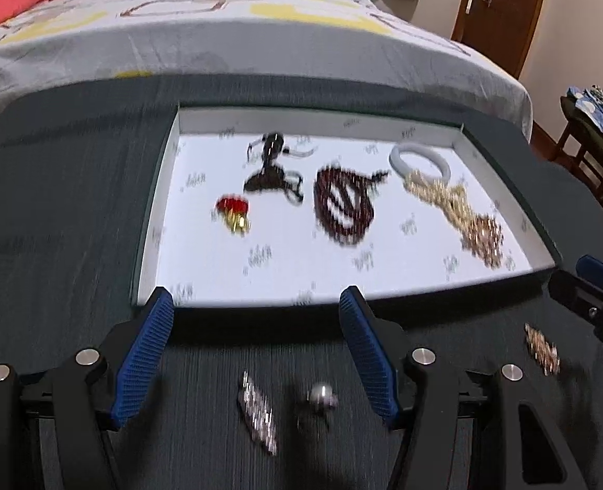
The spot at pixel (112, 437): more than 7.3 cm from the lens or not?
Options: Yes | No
Yes
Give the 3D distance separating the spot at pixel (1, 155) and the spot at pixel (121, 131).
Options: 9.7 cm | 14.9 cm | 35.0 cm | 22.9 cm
14.9 cm
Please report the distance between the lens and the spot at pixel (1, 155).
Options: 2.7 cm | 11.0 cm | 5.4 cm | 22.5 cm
22.5 cm
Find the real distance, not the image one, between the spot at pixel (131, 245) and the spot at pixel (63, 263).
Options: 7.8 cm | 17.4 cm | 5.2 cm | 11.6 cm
5.2 cm
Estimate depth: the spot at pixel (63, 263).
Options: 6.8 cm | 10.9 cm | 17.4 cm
17.4 cm
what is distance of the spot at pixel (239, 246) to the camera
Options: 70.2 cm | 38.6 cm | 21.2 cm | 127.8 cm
21.2 cm
